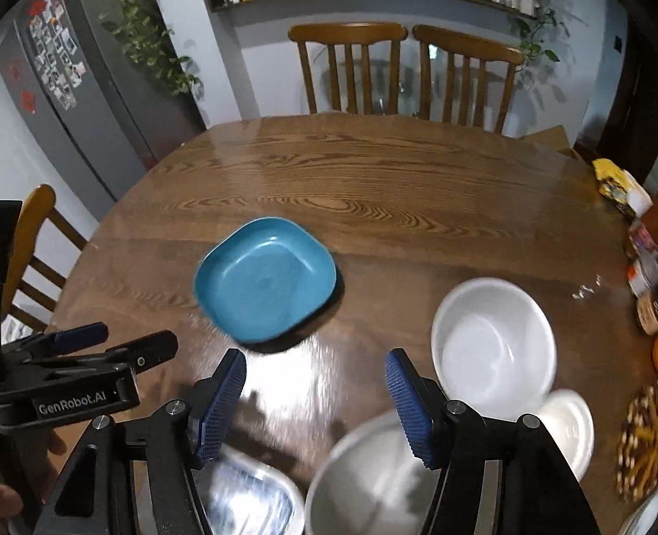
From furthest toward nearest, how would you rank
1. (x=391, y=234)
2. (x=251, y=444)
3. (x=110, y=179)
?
(x=110, y=179) → (x=391, y=234) → (x=251, y=444)

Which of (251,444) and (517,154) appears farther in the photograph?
(517,154)

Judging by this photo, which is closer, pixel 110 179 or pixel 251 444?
pixel 251 444

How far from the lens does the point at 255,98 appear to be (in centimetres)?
119.2

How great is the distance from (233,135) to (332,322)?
0.42 meters

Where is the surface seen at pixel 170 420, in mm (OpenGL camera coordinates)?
(-47, -46, -63)

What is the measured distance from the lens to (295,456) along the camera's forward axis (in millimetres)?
182

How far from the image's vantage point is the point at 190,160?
44.2 cm

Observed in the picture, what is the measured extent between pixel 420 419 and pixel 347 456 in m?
0.10

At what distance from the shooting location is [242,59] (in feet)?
3.25

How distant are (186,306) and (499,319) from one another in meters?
0.32

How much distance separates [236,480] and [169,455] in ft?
0.58

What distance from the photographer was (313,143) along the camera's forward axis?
41.0 cm

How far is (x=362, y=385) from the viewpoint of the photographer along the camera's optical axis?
212mm

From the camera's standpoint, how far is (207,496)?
6.20 inches

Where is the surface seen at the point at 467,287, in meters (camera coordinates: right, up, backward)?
(0.111, -0.015, -0.199)

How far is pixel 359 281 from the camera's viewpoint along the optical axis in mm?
267

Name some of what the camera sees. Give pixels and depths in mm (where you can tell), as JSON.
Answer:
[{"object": "mid bowl", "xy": [495, 340], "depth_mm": 211}, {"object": "big bowl", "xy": [372, 490], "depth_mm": 156}, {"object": "small bowl", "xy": [570, 427]}]
